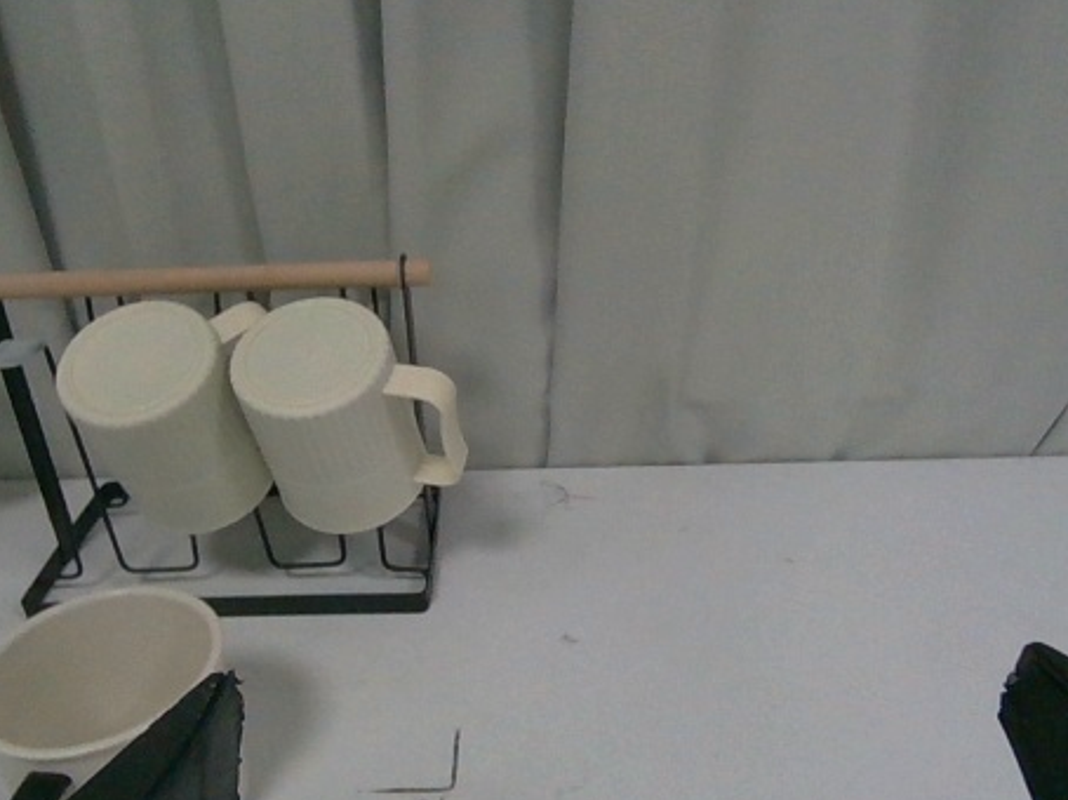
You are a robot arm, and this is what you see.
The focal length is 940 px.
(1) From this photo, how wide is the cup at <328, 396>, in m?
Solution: 0.09 meters
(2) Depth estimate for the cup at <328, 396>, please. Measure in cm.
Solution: 41 centimeters
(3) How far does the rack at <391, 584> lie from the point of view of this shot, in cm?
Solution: 53 centimeters
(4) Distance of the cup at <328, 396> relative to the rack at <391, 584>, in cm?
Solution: 15 centimeters
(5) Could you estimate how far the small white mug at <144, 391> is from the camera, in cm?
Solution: 42 centimeters
